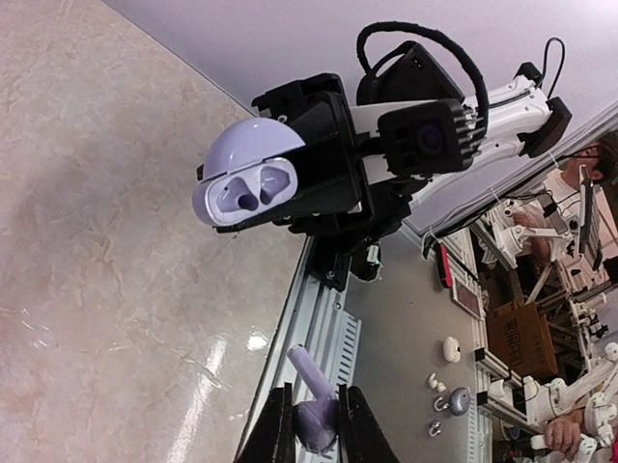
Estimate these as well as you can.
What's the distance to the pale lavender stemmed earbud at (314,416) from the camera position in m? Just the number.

0.08

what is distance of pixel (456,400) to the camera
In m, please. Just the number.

0.53

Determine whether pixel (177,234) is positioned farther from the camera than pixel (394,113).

Yes.

